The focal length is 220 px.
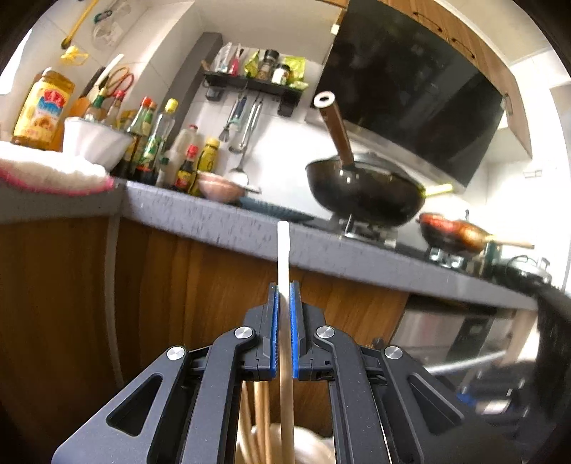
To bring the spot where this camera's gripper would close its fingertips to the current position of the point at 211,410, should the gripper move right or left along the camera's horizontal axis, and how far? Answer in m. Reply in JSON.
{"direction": "left", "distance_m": 0.019}

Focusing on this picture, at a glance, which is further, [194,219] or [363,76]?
[363,76]

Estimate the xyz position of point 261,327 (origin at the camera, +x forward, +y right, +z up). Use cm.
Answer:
(8.3, -1.0, -3.7)

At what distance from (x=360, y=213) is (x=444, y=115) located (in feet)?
2.406

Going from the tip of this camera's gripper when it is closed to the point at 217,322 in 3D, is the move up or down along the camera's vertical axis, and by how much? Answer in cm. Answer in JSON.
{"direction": "down", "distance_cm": 8.7}

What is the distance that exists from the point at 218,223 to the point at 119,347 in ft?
1.022

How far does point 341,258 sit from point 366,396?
22.0 centimetres

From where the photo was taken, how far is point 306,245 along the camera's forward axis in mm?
255

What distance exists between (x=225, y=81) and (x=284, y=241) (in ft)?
2.743

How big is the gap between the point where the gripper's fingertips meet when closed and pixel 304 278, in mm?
161

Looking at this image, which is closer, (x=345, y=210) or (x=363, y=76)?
(x=345, y=210)

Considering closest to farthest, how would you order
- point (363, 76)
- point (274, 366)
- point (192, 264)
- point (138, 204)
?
point (274, 366)
point (138, 204)
point (192, 264)
point (363, 76)

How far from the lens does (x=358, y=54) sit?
23.63 inches

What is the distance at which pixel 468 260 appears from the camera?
2.006 ft

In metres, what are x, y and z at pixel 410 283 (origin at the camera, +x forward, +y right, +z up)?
(0.277, 0.179, -0.069)

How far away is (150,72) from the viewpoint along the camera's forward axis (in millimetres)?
481

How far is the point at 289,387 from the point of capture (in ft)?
0.322

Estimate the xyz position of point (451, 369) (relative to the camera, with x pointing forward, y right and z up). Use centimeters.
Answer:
(29.9, 35.0, -28.3)

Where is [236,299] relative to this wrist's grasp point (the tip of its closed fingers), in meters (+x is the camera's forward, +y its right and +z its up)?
(0.152, -0.066, -0.051)

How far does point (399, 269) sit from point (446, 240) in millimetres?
515

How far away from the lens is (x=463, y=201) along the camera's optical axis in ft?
3.060

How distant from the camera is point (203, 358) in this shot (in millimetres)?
68

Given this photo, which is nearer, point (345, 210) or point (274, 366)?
point (274, 366)

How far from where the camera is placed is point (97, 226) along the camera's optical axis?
21.5cm

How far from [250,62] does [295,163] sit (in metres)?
0.445

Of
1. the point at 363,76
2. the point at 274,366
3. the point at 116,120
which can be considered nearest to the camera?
the point at 274,366

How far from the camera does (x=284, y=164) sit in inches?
32.62
